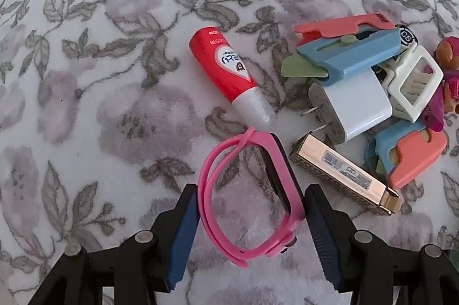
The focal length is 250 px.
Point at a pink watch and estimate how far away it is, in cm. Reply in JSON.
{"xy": [277, 167], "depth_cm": 11.0}
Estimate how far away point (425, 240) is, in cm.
15.0
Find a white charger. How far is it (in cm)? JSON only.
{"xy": [355, 103], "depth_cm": 14.2}
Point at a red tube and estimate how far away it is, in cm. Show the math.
Position in the image: (219, 60)
Endpoints: (219, 90), (246, 69)
Span in pixels = √((246 − 219)² + (90 − 69)²) = 34 px
Physical span ≈ 2.1 cm
Distance = focal length × physical span / span in pixels = 250 × 2.1 / 34 = 15.4 cm
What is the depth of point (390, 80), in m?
0.149
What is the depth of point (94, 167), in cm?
14.2
